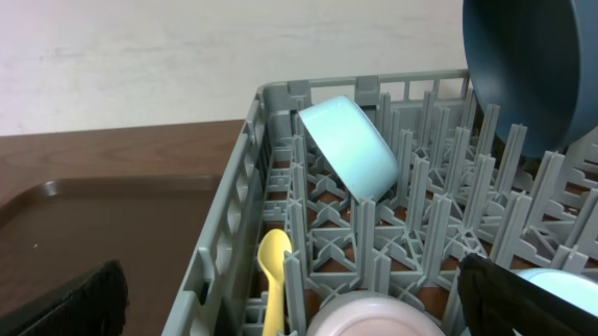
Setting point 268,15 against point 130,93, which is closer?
point 268,15

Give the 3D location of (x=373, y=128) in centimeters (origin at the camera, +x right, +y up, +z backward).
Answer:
(6.6, 3.5, -30.2)

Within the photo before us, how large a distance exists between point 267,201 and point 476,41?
1.011 feet

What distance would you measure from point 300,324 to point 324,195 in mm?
186

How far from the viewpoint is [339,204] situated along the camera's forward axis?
365 millimetres

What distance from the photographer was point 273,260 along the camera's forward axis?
280 mm

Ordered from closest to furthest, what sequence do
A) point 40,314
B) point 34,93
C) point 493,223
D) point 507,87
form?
point 40,314 < point 493,223 < point 507,87 < point 34,93

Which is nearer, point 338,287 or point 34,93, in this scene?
point 338,287

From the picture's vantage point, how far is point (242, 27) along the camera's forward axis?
21.02 inches

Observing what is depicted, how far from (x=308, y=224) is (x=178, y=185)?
19.1 centimetres

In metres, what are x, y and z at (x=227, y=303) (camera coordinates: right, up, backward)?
(-0.049, -0.092, -0.228)

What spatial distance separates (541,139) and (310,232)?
238 mm

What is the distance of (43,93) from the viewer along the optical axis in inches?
23.26

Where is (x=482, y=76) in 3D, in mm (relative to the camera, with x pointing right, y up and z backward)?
(217, 109, -405)

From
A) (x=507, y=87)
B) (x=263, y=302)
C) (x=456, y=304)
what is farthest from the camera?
(x=507, y=87)

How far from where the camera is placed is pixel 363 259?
0.279 meters

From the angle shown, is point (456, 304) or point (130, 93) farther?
point (130, 93)

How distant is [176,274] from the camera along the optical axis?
31.5 centimetres

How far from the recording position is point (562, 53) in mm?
316

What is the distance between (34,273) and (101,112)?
368mm

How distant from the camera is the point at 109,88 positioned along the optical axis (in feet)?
1.926

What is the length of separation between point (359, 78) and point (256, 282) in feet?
0.998

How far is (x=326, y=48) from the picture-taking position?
552 millimetres
